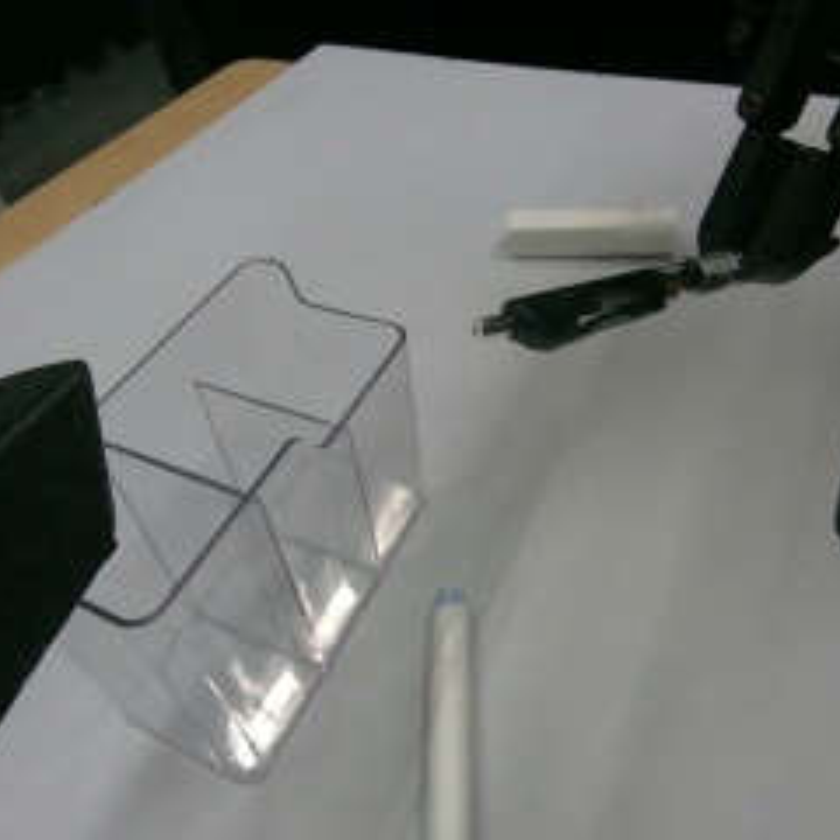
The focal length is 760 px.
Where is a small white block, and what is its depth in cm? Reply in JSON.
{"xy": [547, 232], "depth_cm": 40.1}
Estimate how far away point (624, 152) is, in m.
0.481
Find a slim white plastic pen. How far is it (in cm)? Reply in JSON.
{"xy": [449, 754], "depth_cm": 22.8}
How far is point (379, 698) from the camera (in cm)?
25.4
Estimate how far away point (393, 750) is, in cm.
24.1
